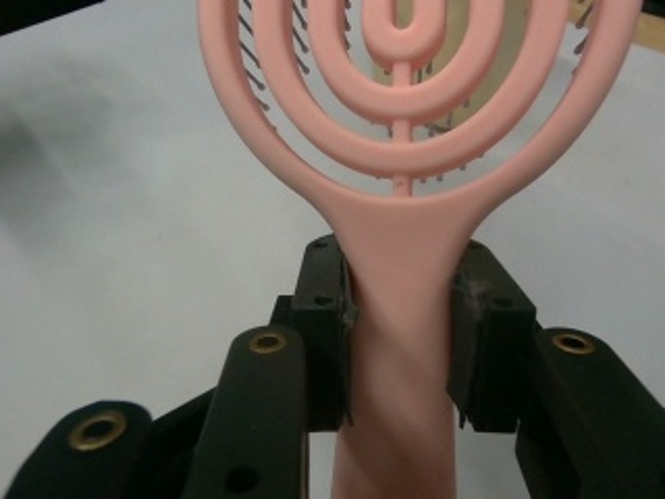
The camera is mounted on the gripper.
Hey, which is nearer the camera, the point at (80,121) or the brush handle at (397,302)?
brush handle at (397,302)
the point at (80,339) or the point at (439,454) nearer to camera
point at (439,454)
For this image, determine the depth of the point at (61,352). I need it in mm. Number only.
215
